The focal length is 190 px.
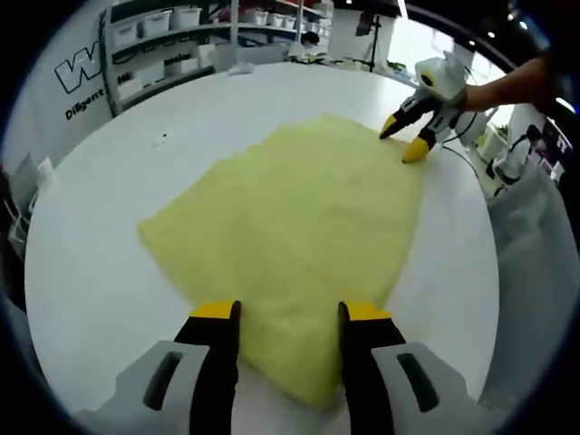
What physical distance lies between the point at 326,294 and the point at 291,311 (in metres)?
0.029

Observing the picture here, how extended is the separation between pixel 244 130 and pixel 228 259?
23.2 centimetres

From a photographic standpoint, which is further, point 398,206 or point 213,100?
point 213,100

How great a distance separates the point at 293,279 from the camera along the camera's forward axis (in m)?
0.138

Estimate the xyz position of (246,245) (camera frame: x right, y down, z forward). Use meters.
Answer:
(-0.038, 0.023, 0.152)

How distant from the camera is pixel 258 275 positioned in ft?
0.449

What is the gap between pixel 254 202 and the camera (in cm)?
18.2

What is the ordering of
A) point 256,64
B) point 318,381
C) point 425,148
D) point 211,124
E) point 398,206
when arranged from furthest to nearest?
point 256,64
point 211,124
point 425,148
point 398,206
point 318,381

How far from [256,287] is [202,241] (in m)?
0.062

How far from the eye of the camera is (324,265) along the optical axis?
148 millimetres

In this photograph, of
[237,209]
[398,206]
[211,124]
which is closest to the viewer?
[237,209]

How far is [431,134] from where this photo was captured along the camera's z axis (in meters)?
0.220

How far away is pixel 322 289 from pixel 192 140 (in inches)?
11.42

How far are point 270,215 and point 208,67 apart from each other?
7.678ft

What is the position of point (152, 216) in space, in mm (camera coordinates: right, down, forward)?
(-152, -1, 167)

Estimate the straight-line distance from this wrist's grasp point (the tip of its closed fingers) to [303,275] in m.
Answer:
0.021

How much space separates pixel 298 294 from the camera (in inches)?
5.12

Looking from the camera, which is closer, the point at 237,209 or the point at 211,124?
the point at 237,209

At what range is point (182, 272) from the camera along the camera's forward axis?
0.440ft

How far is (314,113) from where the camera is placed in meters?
0.351

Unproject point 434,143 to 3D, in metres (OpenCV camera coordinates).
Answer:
(0.219, -0.114, 0.225)

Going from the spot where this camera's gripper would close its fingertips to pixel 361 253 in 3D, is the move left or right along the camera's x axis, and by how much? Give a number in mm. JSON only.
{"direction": "right", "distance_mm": 61}

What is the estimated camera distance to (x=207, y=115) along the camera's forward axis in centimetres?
33.9

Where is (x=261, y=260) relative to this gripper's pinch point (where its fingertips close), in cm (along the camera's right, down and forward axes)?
(-2.3, -1.7, 2.1)

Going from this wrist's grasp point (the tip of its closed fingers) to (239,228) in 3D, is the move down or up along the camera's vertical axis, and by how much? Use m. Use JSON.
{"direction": "up", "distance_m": 0.040}

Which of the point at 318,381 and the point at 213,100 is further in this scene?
the point at 213,100

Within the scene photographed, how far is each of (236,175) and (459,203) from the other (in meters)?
0.322
